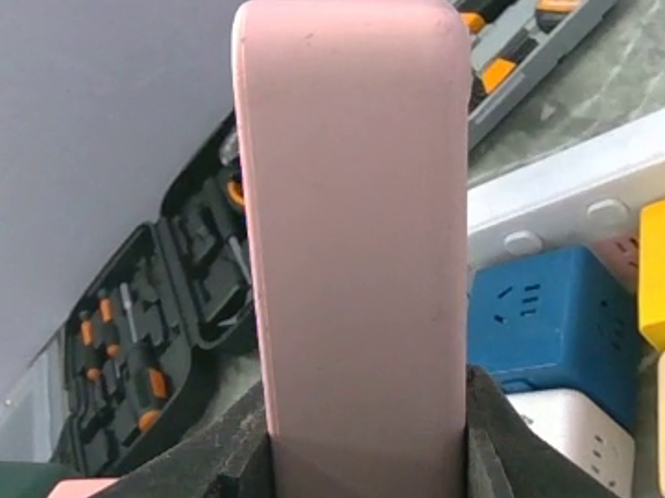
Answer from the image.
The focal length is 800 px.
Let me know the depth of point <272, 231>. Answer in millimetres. Looks like 97 millimetres.
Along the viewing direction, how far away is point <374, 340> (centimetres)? It's about 10.1 centimetres away.
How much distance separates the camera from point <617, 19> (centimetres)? 47.8 centimetres, roughly.
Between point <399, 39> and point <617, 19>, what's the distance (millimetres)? Roughly 439 millimetres in a straight line.
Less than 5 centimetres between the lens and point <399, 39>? no
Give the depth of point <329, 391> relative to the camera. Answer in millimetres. 104 millimetres or so.
